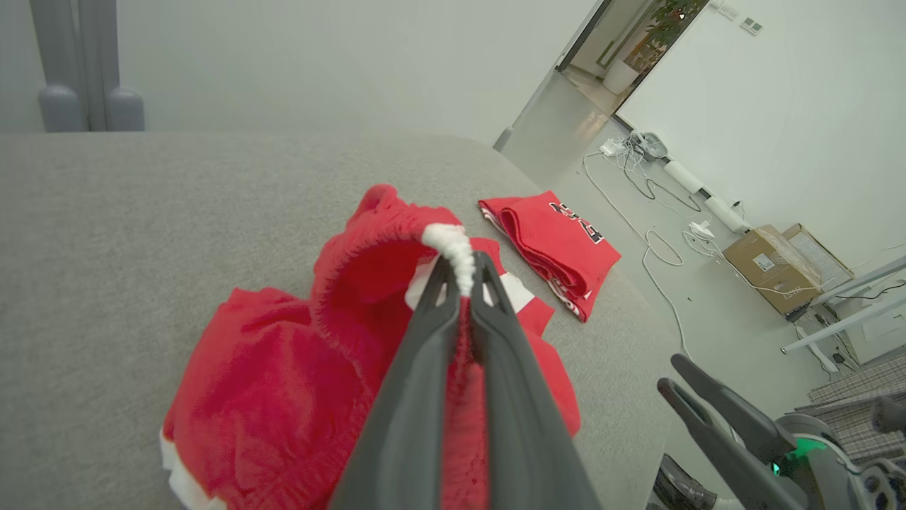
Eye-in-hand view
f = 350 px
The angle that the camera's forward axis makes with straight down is 53°.
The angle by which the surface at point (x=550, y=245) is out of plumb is 86°.
